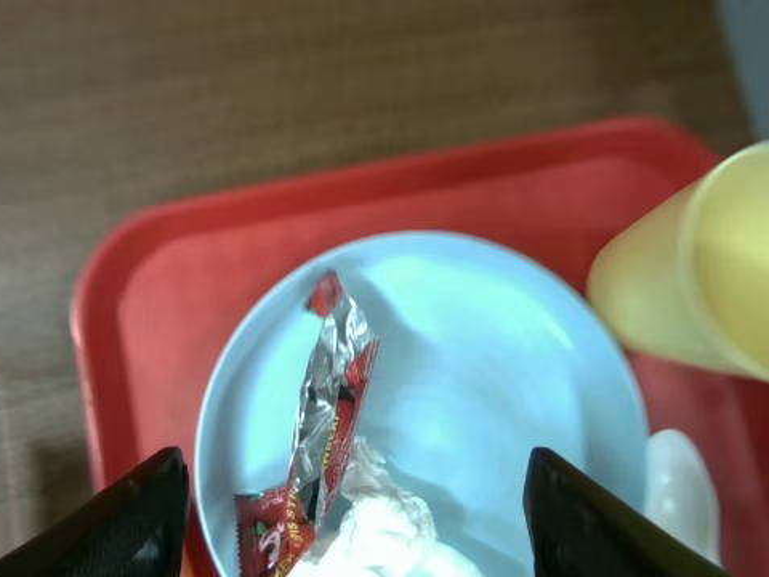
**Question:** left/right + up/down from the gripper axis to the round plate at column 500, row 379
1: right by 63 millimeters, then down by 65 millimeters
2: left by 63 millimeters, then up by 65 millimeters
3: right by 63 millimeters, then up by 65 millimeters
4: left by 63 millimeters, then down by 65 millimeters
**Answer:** 1

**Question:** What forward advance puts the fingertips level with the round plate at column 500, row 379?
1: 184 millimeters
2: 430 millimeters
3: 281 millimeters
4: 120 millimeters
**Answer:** 4

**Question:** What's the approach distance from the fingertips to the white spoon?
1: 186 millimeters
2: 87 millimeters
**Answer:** 2

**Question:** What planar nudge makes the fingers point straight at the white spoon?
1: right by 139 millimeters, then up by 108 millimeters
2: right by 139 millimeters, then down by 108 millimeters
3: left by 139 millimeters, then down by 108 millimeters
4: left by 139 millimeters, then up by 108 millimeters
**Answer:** 2

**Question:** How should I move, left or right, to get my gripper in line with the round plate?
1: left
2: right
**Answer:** 2

